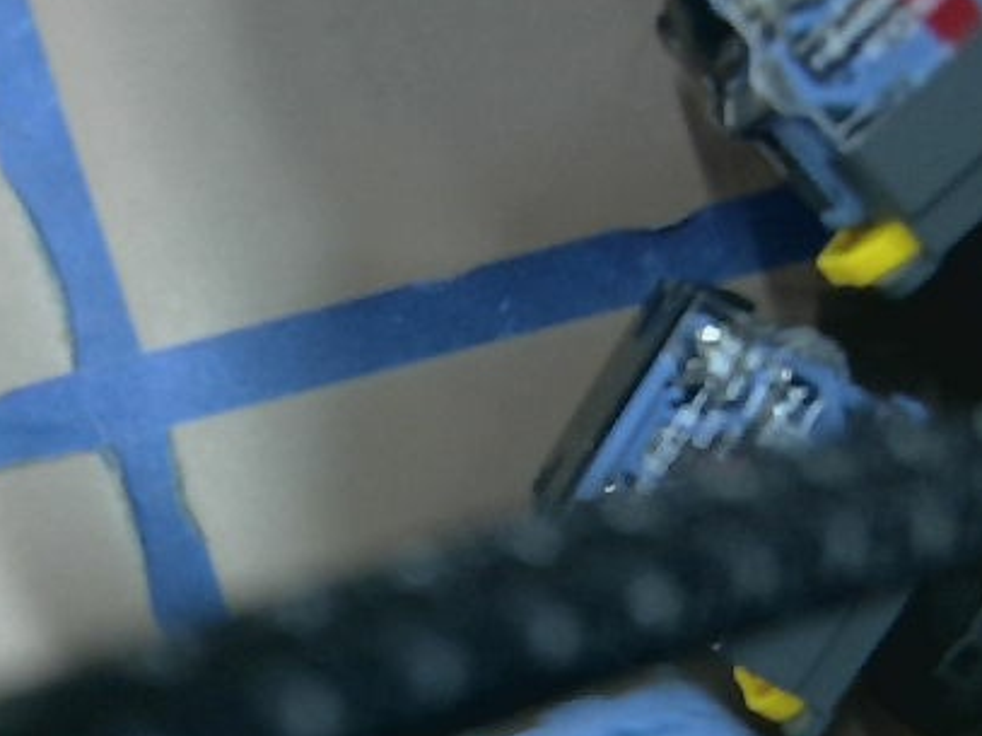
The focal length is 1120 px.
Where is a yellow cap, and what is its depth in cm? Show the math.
Location: (869, 254)
Edge pixels: (819, 265), (919, 245)
Apparent size = √((919 - 819)² + (265 - 245)²) = 102 px
Actual size ≈ 1.1 cm
Distance from the camera = focal length · actual size / apparent size = 1120 · 1.1 / 102 = 12.1 cm
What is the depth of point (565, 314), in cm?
14.9
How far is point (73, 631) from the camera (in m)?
0.158
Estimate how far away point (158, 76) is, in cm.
14.3
